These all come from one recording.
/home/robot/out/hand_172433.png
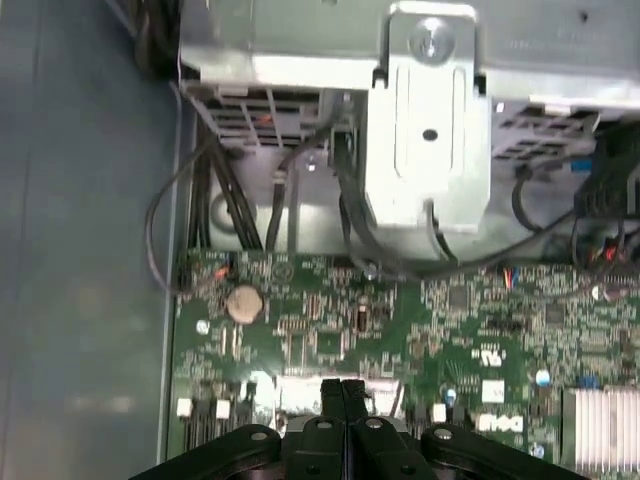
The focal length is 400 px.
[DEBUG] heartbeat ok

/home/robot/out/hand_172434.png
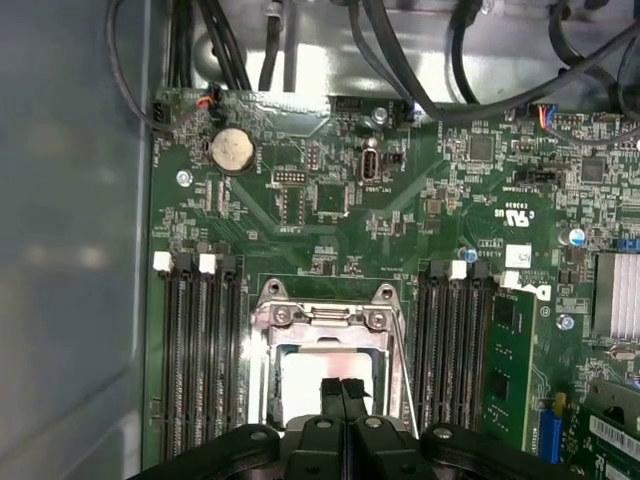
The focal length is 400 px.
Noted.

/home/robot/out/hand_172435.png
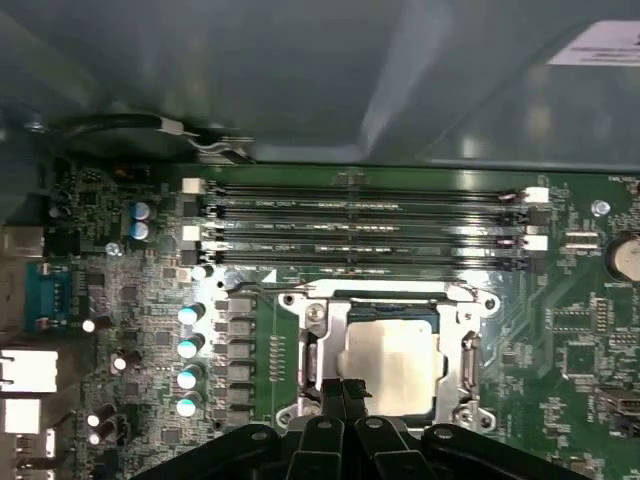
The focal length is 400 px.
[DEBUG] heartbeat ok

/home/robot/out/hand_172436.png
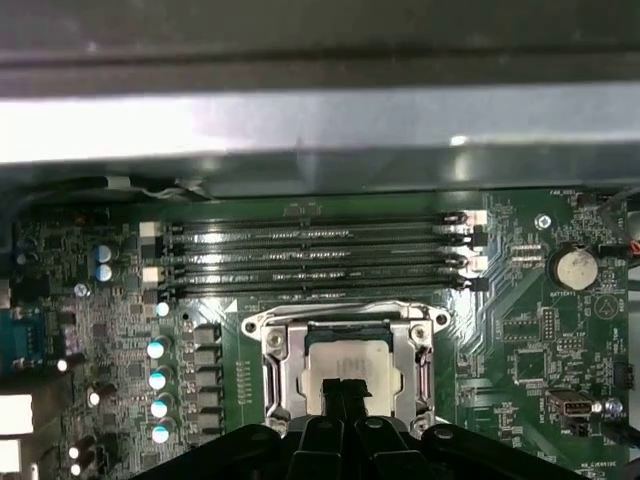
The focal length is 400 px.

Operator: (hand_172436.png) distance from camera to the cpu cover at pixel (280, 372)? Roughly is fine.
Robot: Roughly 8 inches
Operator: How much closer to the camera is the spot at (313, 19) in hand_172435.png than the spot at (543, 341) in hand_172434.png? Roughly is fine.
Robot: 5 inches
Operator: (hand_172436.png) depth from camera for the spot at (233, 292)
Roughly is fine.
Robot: Roughly 8 inches
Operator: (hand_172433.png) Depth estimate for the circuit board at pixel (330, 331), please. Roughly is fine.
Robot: Roughly 9 inches
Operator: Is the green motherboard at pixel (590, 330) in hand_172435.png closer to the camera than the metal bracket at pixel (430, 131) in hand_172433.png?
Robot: No
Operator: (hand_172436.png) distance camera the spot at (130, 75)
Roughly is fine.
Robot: Roughly 2 inches
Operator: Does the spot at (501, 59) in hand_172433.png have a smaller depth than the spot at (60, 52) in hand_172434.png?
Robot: No
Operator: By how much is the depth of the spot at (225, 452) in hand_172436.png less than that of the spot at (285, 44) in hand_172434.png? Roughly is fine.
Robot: 4 inches
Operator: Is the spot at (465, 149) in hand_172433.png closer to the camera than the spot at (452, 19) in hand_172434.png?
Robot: Yes
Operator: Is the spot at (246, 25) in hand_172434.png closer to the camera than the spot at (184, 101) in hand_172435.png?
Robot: No
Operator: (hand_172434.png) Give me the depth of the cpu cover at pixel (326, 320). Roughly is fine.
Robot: Roughly 8 inches
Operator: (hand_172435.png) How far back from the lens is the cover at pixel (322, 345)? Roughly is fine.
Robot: Roughly 7 inches
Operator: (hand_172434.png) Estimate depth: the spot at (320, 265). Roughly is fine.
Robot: Roughly 8 inches
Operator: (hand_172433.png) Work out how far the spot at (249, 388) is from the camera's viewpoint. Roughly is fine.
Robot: Roughly 9 inches
